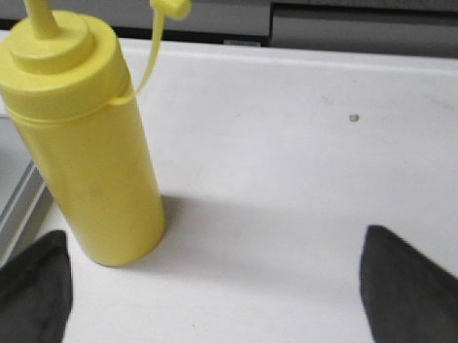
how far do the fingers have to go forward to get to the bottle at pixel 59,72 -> Roughly 0.110 m ahead of the tips.
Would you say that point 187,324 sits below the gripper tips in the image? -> Yes.
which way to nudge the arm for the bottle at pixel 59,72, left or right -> I'd say left.
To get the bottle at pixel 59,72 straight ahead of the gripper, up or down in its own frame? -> You'd move up.
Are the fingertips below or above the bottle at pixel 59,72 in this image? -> In the image, the fingertips are below the bottle at pixel 59,72.
